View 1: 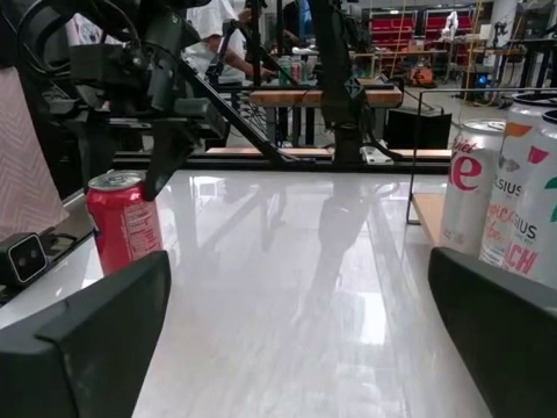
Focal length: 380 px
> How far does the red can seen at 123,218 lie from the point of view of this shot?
I'd say 13.5 inches.
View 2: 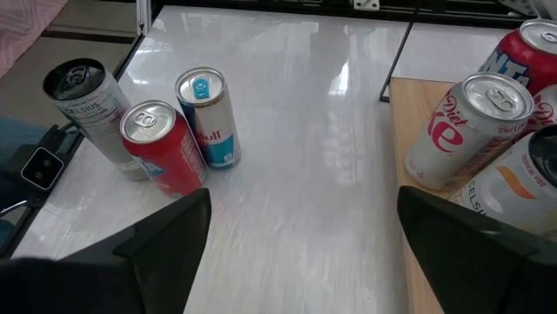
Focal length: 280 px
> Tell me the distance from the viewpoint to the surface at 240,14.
Its depth is about 22.9 inches.
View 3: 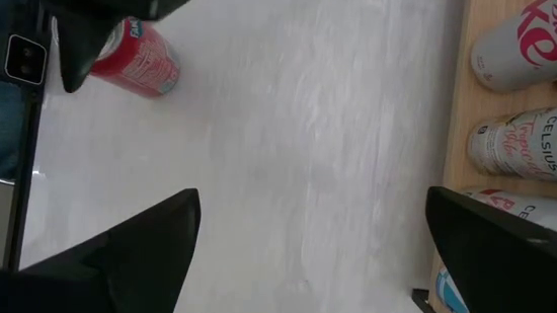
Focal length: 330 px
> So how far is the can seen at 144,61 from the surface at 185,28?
Estimated: 4.7 inches.
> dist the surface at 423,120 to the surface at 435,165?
Estimated: 2.0 inches.
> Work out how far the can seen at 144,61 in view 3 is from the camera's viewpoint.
The depth is 10.5 inches.
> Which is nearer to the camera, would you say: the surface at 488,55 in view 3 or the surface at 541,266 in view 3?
Going with the surface at 541,266 in view 3.
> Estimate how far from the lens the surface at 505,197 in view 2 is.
7.0 inches from the camera.
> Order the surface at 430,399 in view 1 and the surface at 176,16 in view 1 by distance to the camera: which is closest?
Pretty sure it's the surface at 430,399 in view 1.
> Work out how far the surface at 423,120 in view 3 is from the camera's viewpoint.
I'd say 14.2 inches.
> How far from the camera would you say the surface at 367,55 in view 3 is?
The surface at 367,55 in view 3 sits about 14.3 inches away.
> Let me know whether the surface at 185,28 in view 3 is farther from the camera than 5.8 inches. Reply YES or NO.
YES
